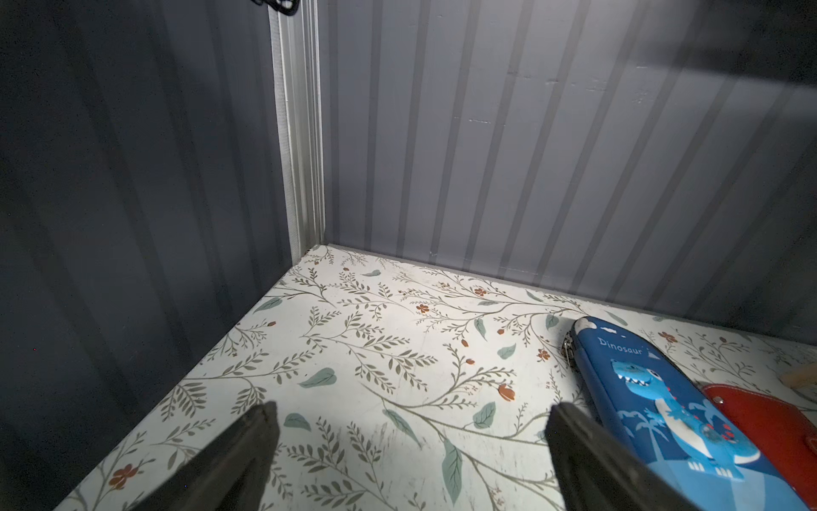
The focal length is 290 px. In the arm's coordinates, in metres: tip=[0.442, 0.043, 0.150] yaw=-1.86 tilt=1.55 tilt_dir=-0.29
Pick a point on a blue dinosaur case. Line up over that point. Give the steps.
Blue dinosaur case: at (656, 412)
Where the gripper would land: below the picture
Offset right in the picture ≈ 0.209 m
Offset up in the picture ≈ 0.086 m
Picture right, in the arm's axes = (cos(yaw), sin(yaw)) = (cos(-1.86), sin(-1.86)) = (-0.285, -0.958)
Picture up, in the arm's axes = (-sin(yaw), cos(yaw)) = (0.958, -0.285)
Move = offset right · picture right + offset up · picture up = 0.209 · (-0.285, -0.958) + 0.086 · (0.958, -0.285) = (0.023, -0.225) m
New position = tip + move = (0.442, 0.043) + (0.023, -0.225) = (0.465, -0.182) m
Distance to move = √(0.023² + (-0.225)²) = 0.226 m
Lined up before the move (within 0.02 m)? 0.226 ≥ 0.02, so no
